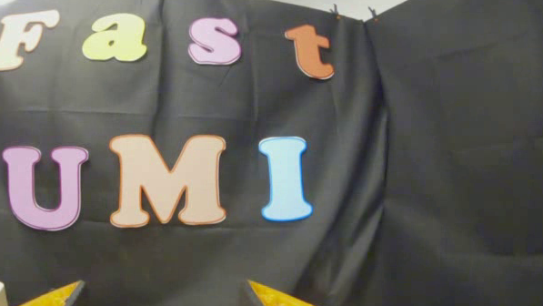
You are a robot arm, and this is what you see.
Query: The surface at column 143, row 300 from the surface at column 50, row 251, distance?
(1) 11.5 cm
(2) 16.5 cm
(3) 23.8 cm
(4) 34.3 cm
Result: (4)
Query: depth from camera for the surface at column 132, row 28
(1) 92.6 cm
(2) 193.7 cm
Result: (1)
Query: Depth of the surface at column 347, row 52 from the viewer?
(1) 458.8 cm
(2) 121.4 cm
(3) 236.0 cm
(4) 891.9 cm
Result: (2)
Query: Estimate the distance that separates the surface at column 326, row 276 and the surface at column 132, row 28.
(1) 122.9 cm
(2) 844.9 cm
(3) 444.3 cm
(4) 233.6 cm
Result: (1)
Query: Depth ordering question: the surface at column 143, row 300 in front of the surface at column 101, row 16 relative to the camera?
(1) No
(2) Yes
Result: (2)
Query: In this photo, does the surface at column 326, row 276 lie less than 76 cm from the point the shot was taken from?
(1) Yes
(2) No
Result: (2)
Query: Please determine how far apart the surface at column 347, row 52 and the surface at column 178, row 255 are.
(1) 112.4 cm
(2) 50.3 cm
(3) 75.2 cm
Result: (1)
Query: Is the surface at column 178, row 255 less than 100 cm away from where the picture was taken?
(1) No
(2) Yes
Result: (2)
